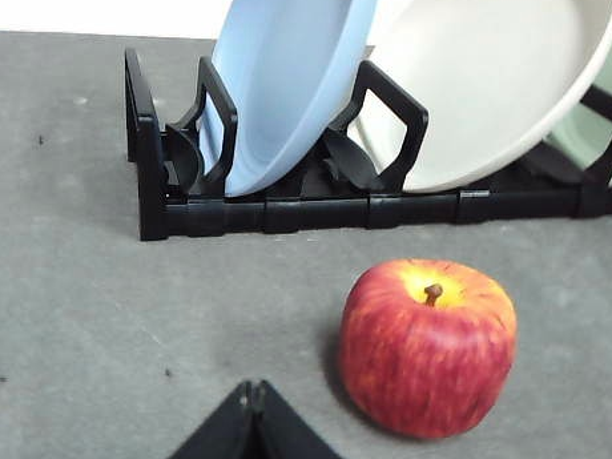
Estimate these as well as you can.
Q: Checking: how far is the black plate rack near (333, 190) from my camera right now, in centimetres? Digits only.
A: 43.5
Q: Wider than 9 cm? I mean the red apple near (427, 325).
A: no
